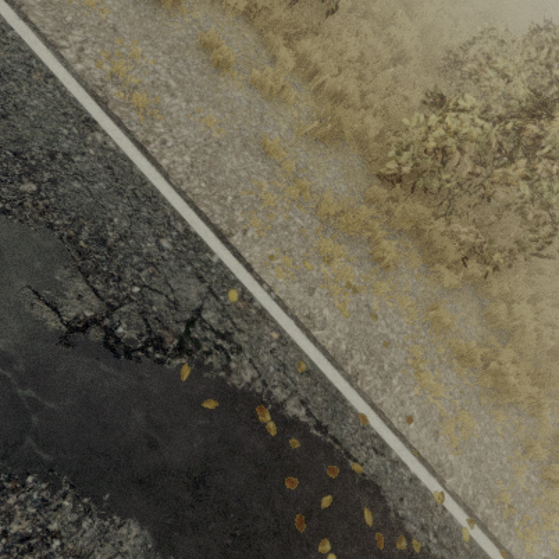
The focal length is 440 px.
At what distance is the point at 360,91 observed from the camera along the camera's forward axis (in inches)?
331

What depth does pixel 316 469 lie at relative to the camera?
15.1ft

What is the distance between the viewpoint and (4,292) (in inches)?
148

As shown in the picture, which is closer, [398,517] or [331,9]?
[398,517]

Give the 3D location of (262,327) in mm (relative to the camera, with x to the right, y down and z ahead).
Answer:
(-195, 529, 4973)

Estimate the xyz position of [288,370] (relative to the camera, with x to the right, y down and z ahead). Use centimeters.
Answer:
(10, 100, 492)

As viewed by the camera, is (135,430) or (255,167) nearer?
(135,430)

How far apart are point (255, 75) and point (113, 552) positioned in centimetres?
607

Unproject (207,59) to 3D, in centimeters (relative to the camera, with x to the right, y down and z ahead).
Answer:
(-105, -324, 644)

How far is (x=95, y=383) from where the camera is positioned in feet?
12.6

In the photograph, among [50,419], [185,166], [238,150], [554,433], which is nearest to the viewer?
[50,419]

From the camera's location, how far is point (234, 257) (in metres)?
5.17

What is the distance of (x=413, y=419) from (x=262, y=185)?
3.61 metres

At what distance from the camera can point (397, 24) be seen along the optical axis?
9707mm

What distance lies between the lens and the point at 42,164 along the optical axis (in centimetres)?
438

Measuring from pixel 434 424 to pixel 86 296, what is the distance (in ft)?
15.0

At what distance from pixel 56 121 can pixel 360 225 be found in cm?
400

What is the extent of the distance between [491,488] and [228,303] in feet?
14.3

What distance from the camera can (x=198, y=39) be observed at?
6499mm

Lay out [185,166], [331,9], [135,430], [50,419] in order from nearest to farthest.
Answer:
[50,419]
[135,430]
[185,166]
[331,9]

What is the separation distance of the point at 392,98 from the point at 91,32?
5327 mm

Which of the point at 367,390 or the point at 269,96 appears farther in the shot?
the point at 269,96

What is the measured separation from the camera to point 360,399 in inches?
208
